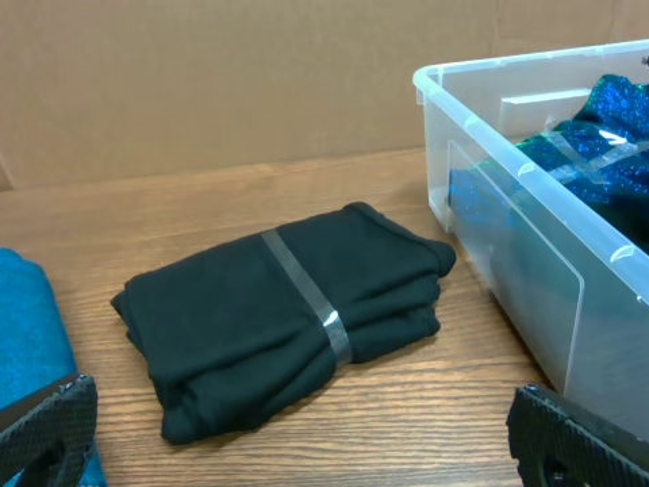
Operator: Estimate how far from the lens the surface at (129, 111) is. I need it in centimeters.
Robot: I'd estimate 57.0 centimeters.
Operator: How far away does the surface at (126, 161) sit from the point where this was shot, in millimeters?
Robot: Close to 607 millimeters.
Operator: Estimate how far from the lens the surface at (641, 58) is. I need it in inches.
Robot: The camera is 17.0 inches from the surface at (641, 58).
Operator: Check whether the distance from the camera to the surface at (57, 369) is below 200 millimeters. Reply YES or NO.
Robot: NO.
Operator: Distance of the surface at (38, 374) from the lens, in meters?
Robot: The surface at (38, 374) sits about 0.266 meters away.
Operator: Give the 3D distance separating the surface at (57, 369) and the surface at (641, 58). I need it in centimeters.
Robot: Around 56.5 centimeters.
